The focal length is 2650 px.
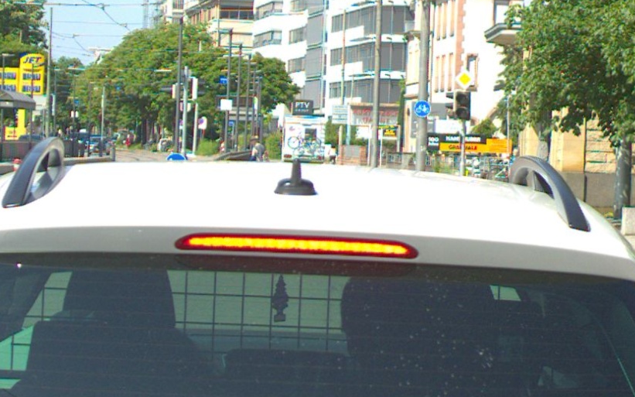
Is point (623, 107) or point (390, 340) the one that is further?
point (623, 107)

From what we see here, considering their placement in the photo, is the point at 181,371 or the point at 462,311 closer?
the point at 181,371

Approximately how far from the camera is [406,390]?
12.0ft

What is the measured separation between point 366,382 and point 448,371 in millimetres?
123

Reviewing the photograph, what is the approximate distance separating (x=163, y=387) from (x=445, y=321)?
1.39 ft

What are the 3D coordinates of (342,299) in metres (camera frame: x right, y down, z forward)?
(0.04, 0.15, 3.89)

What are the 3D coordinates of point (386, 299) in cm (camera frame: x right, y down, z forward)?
(10, 15, 398)

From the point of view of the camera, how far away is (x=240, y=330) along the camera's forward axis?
381cm

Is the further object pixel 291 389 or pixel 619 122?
pixel 619 122

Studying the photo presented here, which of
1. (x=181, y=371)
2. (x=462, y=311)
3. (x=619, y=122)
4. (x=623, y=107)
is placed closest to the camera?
(x=181, y=371)

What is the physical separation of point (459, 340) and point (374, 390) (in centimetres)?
14

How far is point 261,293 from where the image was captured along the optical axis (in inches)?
146

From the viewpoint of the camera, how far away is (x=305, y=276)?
3.95 meters

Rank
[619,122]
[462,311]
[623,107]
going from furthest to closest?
[619,122], [623,107], [462,311]

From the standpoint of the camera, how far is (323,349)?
394 centimetres

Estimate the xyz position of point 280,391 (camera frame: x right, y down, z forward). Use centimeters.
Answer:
(-5, 28, 383)

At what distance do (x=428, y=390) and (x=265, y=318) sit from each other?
0.33 m

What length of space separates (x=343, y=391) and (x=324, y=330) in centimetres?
9

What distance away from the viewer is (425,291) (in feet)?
12.8

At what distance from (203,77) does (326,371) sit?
65.8m

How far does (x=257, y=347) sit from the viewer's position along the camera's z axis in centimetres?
390

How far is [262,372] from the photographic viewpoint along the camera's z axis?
12.3ft

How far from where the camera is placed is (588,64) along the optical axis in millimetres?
51642
